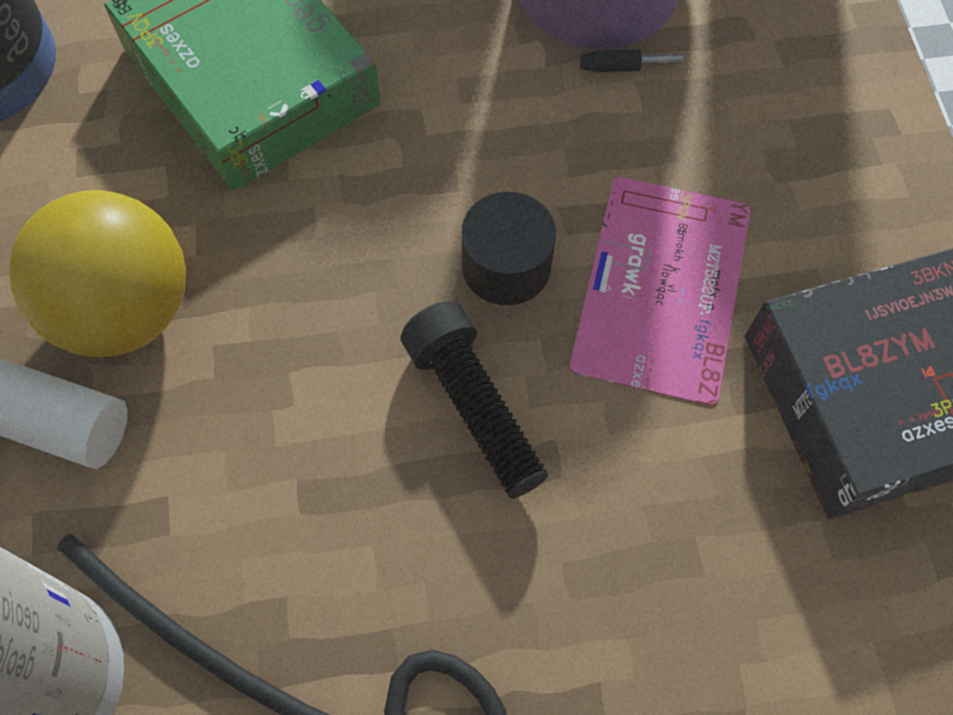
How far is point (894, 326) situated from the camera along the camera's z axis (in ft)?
1.131

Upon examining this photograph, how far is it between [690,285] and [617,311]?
0.098ft

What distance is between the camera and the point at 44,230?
32.8cm

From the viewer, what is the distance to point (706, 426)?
0.361 meters

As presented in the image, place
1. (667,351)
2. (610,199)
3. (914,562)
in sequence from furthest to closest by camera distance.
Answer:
(610,199) → (667,351) → (914,562)

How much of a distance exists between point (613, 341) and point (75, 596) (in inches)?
7.80

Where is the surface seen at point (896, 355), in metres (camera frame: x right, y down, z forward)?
(0.139, -0.001, 0.340)

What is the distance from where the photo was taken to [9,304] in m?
0.379

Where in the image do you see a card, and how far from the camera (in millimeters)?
(663, 291), 382 millimeters

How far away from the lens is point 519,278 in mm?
361

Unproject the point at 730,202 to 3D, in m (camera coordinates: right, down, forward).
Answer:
(0.098, -0.060, 0.398)

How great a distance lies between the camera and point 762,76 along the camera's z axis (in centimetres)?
42.3

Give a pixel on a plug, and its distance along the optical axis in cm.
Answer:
[624,60], 41.7 cm

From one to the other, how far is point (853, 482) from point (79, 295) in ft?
0.825

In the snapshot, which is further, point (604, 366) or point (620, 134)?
point (620, 134)

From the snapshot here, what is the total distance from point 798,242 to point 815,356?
6.8 centimetres

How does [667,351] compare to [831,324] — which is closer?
[831,324]

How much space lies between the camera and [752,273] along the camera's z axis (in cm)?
38.6

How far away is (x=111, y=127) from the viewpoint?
0.411 metres
